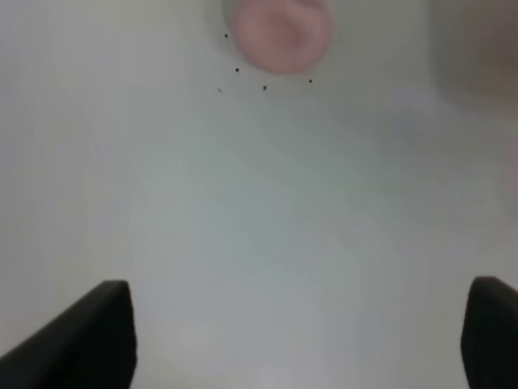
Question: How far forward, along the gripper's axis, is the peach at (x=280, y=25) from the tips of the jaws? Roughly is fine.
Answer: 32 cm ahead.

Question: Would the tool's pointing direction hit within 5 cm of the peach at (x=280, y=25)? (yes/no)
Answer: Yes

